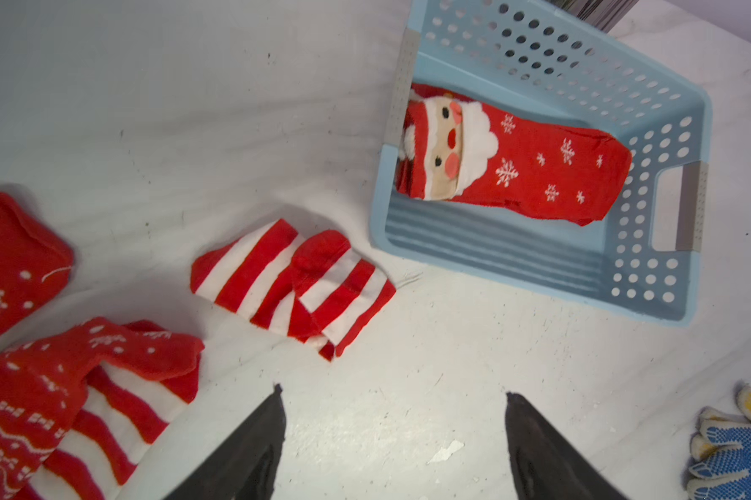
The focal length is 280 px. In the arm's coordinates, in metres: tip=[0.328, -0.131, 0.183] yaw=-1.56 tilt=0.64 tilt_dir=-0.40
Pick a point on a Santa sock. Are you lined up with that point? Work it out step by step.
Santa sock: at (97, 385)
Spot straight below the gripper: (352, 337)
Error right in the image ≈ -0.176 m
Error up in the image ≈ -0.028 m
Image right, in the arm's axes = (cos(yaw), sin(yaw)) = (cos(-1.56), sin(-1.56)) = (0.011, -1.000)
Image up, in the arm's axes = (-sin(yaw), cos(yaw)) = (1.000, 0.011)
Move = error right × image right + error up × image up = -0.176 × (0.011, -1.000) + (-0.028) × (1.000, 0.011) = (-0.030, 0.176) m
New position = tip + move = (0.328, -0.131) + (-0.030, 0.176) = (0.298, 0.045) m
Distance to move = √((-0.030)² + 0.176²) = 0.179 m
Lined up (within 0.02 m)? 0.179 ≥ 0.02, so no
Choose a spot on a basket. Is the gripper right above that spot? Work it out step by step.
Basket: at (513, 53)
Spot straight below the gripper: (352, 337)
Error right in the image ≈ 0.146 m
Error up in the image ≈ 0.238 m
Image right, in the arm's axes = (cos(yaw), sin(yaw)) = (cos(-1.56), sin(-1.56)) = (0.011, -1.000)
Image up, in the arm's axes = (-sin(yaw), cos(yaw)) = (1.000, 0.011)
Move = error right × image right + error up × image up = 0.146 × (0.011, -1.000) + 0.238 × (1.000, 0.011) = (0.240, -0.143) m
New position = tip + move = (0.328, -0.131) + (0.240, -0.143) = (0.568, -0.274) m
Distance to move = √(0.240² + (-0.143)²) = 0.279 m
Lined up (within 0.02 m)? 0.279 ≥ 0.02, so no
